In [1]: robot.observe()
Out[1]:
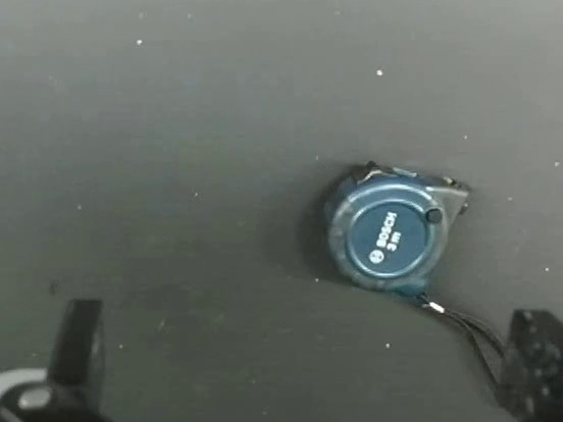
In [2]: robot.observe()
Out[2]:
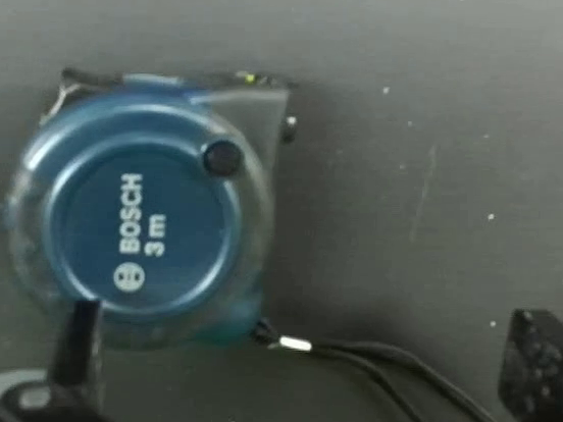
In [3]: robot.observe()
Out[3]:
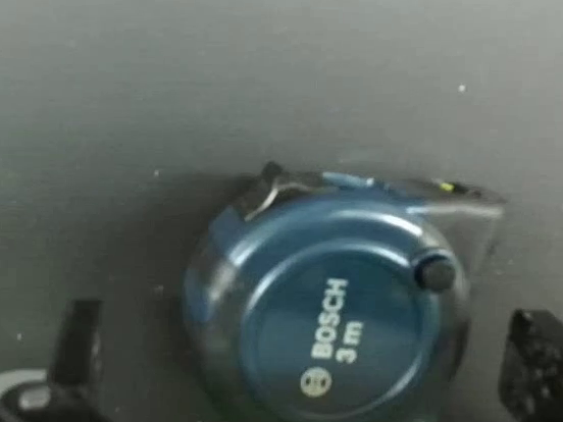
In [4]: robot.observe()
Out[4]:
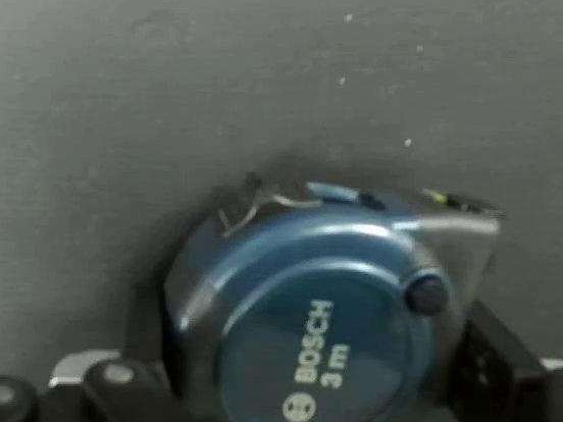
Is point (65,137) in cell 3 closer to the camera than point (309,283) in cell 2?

yep

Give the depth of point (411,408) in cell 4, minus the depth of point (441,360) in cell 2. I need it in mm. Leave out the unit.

-65

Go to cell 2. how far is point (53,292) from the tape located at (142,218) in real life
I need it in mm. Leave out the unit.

25

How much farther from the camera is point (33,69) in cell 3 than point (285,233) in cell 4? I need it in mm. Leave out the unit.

25

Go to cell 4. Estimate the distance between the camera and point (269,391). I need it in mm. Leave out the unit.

148

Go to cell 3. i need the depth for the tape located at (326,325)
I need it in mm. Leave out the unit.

157

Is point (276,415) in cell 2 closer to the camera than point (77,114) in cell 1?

yep

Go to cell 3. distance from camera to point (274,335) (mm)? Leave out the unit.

155

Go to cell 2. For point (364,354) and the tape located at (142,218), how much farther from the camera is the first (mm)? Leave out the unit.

57

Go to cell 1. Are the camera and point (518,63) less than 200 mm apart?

nope

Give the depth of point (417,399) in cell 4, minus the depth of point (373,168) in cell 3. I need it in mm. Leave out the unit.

-32

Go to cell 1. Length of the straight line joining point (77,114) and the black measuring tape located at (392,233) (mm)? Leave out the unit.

175

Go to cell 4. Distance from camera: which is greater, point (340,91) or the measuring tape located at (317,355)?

point (340,91)

